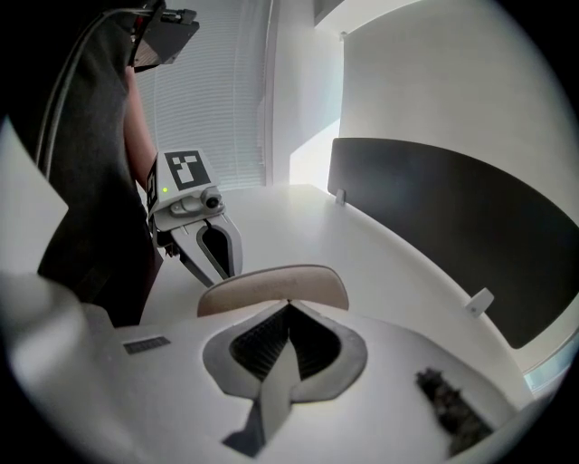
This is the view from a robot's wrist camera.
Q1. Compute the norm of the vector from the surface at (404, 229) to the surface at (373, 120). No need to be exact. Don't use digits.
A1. Fifty-one centimetres.

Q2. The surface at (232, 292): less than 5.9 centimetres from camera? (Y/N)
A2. N.

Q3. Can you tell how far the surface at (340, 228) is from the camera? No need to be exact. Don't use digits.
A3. Thirty-seven centimetres.

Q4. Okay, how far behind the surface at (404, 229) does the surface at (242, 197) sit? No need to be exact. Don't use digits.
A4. Thirty-one centimetres.

